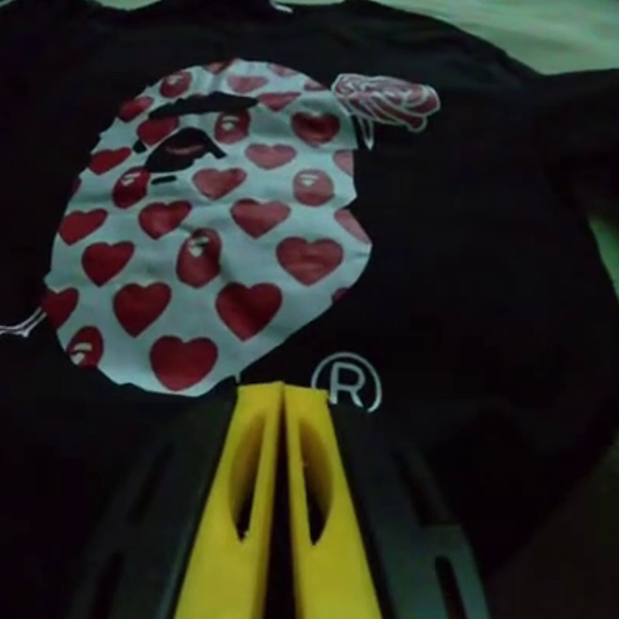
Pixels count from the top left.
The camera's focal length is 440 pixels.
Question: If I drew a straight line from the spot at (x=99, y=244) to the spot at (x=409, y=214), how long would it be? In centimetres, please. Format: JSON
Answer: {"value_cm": 23.0}

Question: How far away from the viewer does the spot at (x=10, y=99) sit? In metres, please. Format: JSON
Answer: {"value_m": 0.405}

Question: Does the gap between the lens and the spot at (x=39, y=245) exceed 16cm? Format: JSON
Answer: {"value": true}

